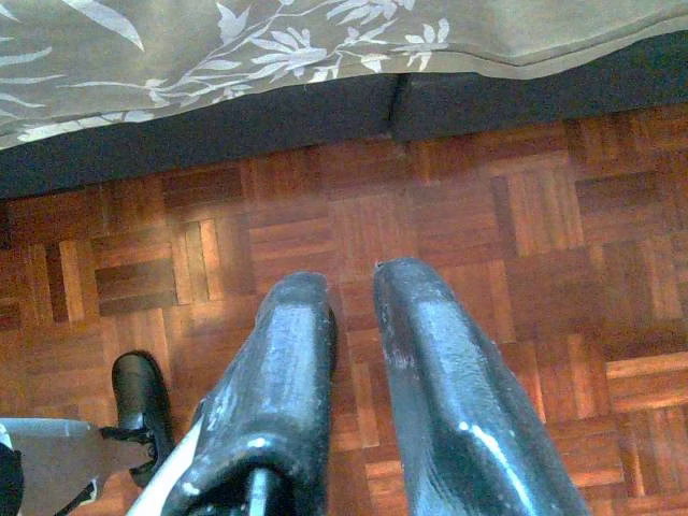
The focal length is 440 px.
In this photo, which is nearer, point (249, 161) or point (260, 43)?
point (260, 43)

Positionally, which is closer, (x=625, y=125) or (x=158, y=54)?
(x=158, y=54)

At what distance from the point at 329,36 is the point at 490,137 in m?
0.402

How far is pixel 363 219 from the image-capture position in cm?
70.6

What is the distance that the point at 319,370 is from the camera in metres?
0.064

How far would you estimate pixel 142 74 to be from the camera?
399 millimetres

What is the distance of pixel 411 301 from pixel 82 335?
2.563 feet

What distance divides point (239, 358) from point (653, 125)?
0.856 meters

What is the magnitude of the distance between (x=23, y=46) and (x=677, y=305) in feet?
3.010

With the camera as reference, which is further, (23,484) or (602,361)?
(602,361)

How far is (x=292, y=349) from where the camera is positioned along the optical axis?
64 millimetres

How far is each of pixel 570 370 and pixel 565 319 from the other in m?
0.084

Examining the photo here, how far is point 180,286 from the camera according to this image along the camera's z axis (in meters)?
0.703

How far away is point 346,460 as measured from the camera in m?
0.705

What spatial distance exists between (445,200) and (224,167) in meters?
0.367

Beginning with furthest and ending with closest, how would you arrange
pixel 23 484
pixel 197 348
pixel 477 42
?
pixel 197 348 > pixel 477 42 > pixel 23 484

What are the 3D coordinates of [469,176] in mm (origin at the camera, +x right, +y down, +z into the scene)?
(211, -131, 707)

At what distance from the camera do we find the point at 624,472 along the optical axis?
2.337ft

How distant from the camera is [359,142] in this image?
70.3 cm

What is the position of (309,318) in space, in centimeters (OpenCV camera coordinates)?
(-0.5, 1.0, 7.2)

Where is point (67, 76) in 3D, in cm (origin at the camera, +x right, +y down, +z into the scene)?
(-24.3, -16.0, 38.2)

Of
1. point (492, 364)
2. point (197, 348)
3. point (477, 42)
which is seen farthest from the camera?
point (197, 348)

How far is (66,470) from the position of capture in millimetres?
424
